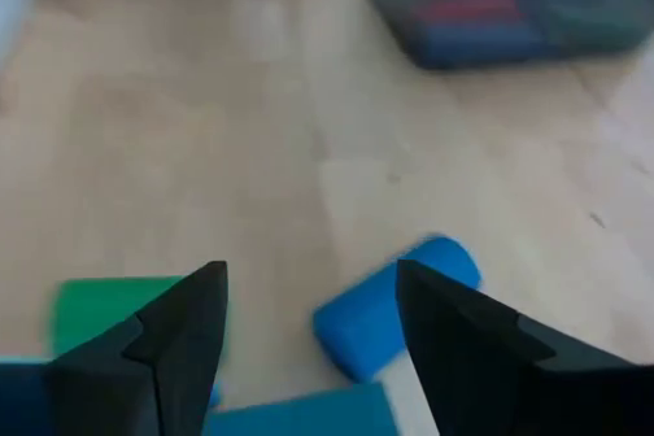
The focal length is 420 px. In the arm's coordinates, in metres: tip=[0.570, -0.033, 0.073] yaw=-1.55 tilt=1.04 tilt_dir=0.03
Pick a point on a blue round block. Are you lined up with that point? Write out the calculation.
Blue round block: pixel (357, 327)
Spot straight below the gripper: (304, 364)
Gap right in the image ≈ 0.017 m
Gap up in the image ≈ 0.004 m
Image right, in the arm's axes = (cos(yaw), sin(yaw)) = (cos(-1.55), sin(-1.55)) = (0.021, -1.000)
Image up, in the arm's axes = (-sin(yaw), cos(yaw)) = (1.000, 0.021)
Move = gap right × image right + gap up × image up = 0.017 × (0.021, -1.000) + 0.004 × (1.000, 0.021) = (0.004, -0.017) m
New position = tip + move = (0.570, -0.033) + (0.004, -0.017) = (0.574, -0.050) m
Length of the move = √(0.004² + (-0.017)²) = 0.017 m
Lined up (within 0.02 m)? 0.017 < 0.02, so yes
